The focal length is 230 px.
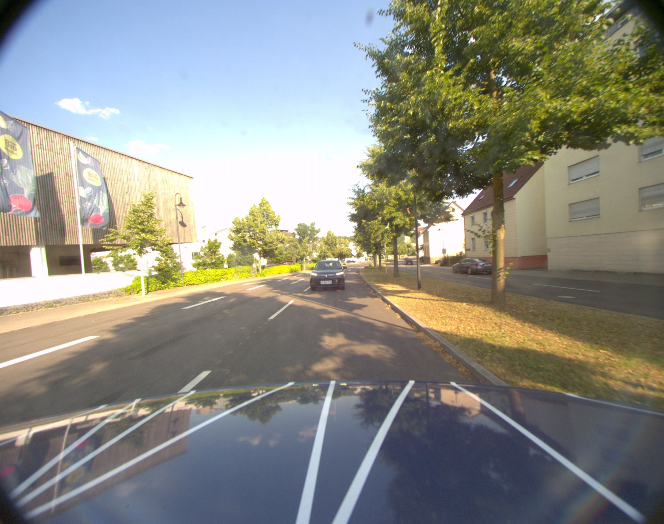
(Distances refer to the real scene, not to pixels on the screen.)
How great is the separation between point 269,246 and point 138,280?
39.9ft

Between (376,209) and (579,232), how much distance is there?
1390 cm

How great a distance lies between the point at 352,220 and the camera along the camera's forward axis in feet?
61.3

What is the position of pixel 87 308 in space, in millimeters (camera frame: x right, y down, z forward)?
(-10536, 1864, 9981)

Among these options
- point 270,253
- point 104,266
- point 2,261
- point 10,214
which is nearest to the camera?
point 10,214

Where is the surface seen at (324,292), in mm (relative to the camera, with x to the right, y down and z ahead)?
(-497, 1481, 12530)

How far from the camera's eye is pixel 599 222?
48.4 ft

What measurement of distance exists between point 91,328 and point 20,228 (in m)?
9.18

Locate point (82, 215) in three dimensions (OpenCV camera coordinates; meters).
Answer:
(-12.58, -2.46, 11.67)

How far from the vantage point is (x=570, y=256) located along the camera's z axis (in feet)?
54.8

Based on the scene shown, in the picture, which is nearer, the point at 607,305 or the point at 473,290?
the point at 607,305

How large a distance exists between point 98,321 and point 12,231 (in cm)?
835

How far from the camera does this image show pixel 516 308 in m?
6.26

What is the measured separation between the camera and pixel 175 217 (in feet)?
58.4

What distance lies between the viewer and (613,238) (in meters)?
14.1

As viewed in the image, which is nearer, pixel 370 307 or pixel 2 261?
pixel 370 307

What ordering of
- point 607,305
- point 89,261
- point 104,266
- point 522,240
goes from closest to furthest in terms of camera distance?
point 607,305
point 89,261
point 522,240
point 104,266

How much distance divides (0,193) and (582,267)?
30575 mm

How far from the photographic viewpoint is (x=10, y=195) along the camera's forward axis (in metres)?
9.09

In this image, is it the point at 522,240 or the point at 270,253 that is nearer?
the point at 522,240

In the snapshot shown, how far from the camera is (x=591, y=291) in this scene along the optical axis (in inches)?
386

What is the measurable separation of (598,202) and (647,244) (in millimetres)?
3656

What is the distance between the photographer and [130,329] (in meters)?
6.30
